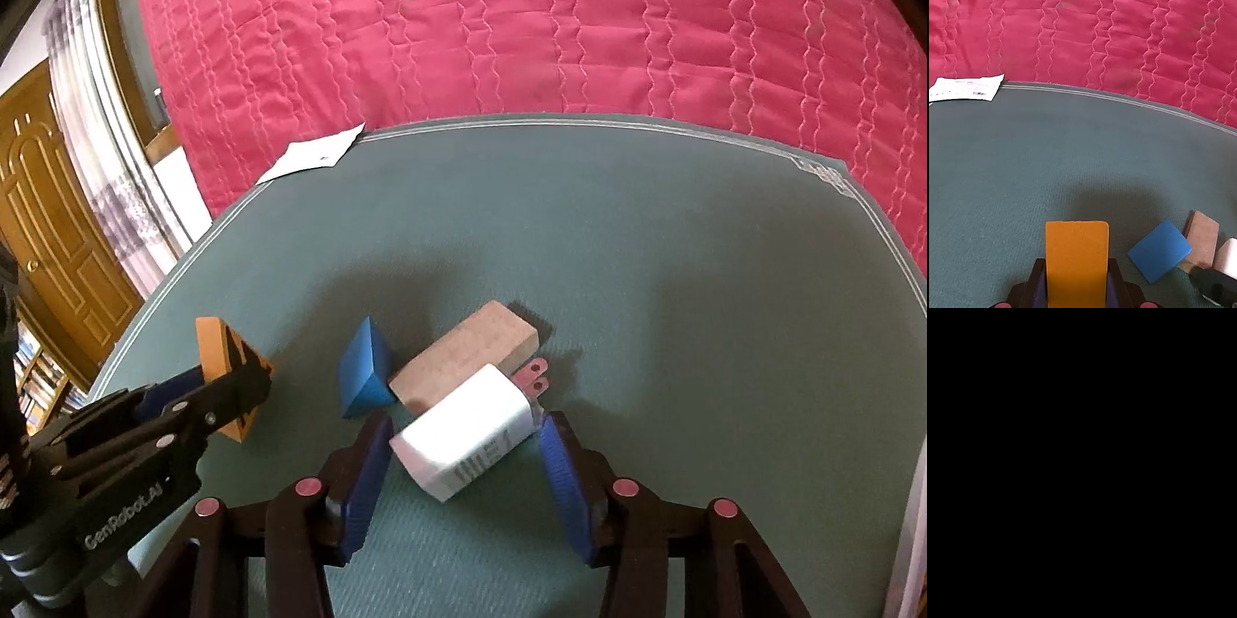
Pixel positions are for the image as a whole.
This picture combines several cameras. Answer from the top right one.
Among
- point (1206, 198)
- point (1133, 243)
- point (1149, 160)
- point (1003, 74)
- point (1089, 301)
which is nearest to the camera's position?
point (1089, 301)

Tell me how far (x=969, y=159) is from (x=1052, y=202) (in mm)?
102

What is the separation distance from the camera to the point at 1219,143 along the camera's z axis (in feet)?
1.183

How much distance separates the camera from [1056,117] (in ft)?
1.017

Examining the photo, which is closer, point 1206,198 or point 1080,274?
point 1080,274

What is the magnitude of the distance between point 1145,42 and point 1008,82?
0.887ft

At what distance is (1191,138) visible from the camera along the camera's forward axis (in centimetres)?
34.5

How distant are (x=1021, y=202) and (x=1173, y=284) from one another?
133mm

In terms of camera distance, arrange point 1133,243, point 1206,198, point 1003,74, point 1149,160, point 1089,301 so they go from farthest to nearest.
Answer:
1. point 1003,74
2. point 1149,160
3. point 1206,198
4. point 1133,243
5. point 1089,301

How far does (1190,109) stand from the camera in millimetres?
455

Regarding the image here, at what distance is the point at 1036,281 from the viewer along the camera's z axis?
8.5 cm

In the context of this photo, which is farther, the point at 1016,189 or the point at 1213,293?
the point at 1016,189

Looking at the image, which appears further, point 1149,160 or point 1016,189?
point 1149,160

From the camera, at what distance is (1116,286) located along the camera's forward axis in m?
0.083

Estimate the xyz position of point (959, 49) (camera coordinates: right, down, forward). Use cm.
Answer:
(-24.5, -22.9, 38.6)

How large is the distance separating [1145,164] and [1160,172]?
0.062ft

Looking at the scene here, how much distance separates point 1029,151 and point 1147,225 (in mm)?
137

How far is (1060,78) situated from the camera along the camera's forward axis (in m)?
0.431

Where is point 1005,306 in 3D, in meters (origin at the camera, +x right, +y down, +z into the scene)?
(-0.029, 0.054, 0.066)

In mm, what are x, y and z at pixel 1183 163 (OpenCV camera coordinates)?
(127, 8, 271)

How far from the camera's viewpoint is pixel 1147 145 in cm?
29.1

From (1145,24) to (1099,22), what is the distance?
0.085m

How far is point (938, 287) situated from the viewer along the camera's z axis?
10.3cm
